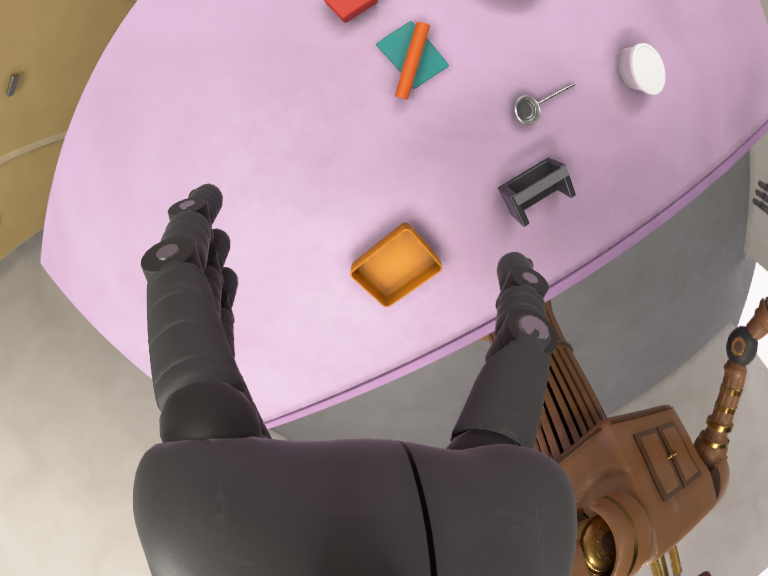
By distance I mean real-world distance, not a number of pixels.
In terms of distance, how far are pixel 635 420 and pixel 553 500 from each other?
2.202 feet

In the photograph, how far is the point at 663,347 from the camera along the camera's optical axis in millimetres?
1973

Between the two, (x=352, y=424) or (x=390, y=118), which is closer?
(x=390, y=118)

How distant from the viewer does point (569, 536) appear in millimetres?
30

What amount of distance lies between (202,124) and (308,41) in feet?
0.71

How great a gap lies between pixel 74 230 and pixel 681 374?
496.1cm

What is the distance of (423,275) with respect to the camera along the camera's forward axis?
0.51 metres

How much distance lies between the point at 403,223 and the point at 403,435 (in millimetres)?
2485

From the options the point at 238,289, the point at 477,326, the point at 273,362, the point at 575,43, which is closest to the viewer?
the point at 575,43

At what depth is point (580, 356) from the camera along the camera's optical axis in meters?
1.92

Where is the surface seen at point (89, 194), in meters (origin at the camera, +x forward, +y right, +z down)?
(0.399, -0.669, -0.212)

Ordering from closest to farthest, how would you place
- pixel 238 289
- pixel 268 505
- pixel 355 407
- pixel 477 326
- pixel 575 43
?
1. pixel 268 505
2. pixel 575 43
3. pixel 238 289
4. pixel 477 326
5. pixel 355 407

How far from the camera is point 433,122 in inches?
15.04

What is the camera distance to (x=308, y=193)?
1.456 ft

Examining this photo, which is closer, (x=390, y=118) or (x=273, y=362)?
(x=390, y=118)

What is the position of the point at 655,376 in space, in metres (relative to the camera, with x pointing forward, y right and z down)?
(2.267, 3.173, 1.034)

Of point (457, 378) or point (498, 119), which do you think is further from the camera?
point (457, 378)

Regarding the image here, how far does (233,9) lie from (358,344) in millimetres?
686

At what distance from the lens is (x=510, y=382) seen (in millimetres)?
73

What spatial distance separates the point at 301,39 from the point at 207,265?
1.336 ft

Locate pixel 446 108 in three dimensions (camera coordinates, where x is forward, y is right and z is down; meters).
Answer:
(0.369, 0.092, -0.264)

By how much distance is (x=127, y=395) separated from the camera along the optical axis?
144.6 cm

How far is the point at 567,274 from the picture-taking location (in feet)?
1.74
